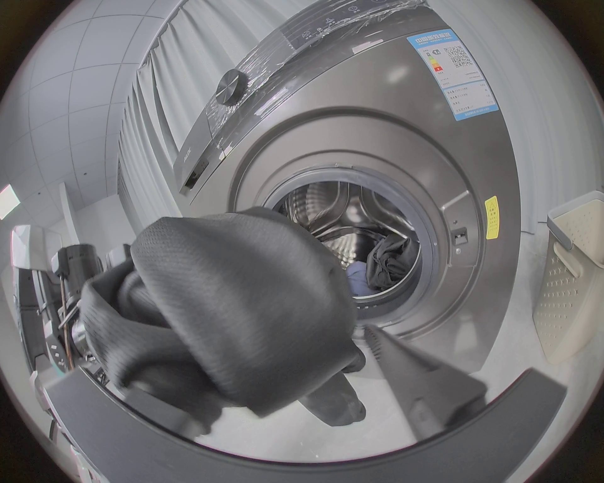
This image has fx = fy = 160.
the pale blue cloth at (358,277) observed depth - 42 centimeters
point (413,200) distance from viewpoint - 17 centimeters
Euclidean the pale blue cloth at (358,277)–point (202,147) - 47 centimeters
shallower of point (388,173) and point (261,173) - point (388,173)
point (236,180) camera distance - 27 centimeters
